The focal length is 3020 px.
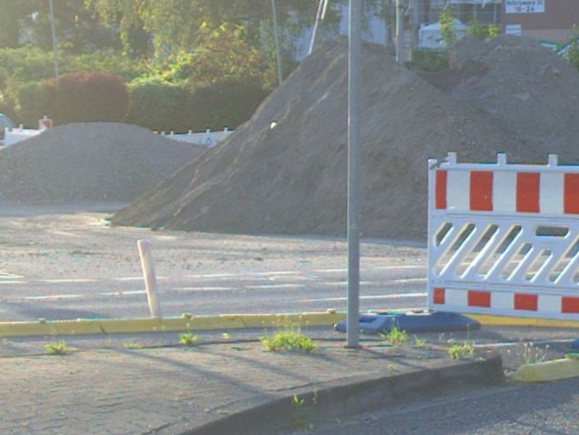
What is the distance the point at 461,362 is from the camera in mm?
15362

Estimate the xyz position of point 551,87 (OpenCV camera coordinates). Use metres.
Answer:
(3.32, -1.63, 38.17)

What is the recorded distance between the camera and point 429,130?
36406 mm

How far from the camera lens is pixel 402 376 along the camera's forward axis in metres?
14.6

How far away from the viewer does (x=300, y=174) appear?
1496 inches

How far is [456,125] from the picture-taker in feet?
118

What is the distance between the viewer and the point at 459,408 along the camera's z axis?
14.5 m

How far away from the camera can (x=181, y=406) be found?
13.3 m

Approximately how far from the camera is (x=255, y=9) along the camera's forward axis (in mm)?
77049

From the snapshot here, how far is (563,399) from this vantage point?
14.9 m
